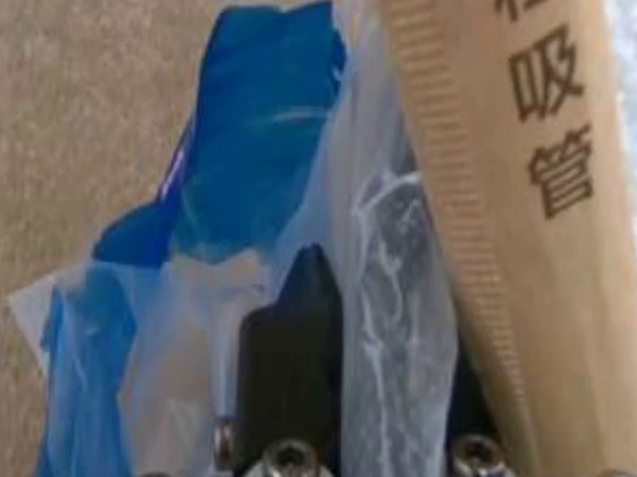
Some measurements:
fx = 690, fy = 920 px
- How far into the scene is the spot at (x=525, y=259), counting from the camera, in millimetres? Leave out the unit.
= 92
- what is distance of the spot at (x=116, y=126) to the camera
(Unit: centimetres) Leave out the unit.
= 44.4
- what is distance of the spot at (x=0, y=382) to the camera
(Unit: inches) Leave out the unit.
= 14.2
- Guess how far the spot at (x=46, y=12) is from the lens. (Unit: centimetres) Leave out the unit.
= 46.1
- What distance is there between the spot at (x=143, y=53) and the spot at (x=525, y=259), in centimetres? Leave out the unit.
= 41.9
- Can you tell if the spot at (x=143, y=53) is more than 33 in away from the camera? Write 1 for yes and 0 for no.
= 0
